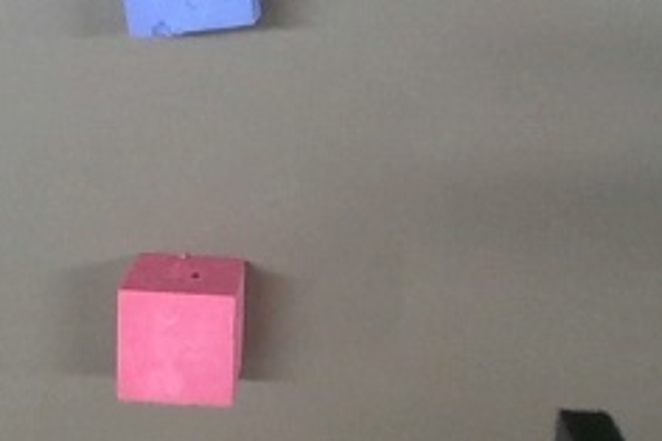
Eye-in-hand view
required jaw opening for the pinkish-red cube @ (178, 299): 63 millimeters
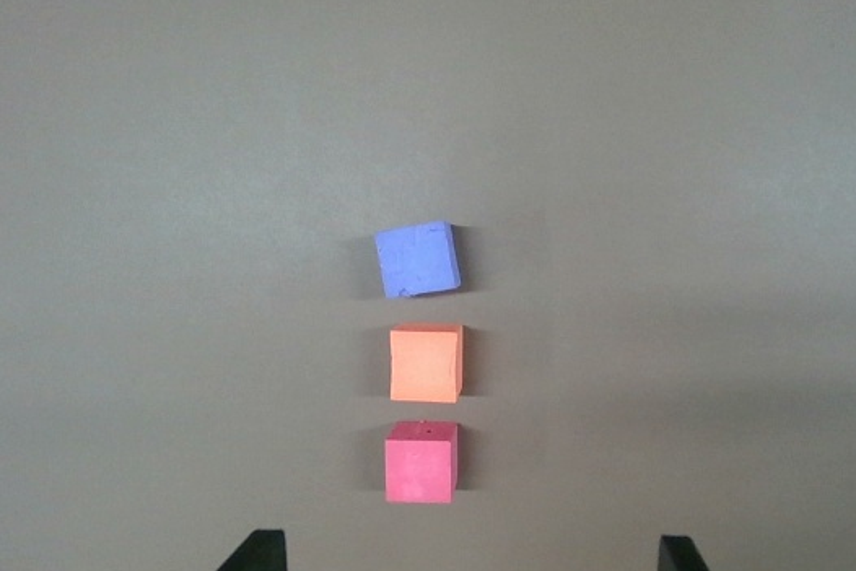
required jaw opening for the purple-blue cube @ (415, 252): 65 millimeters
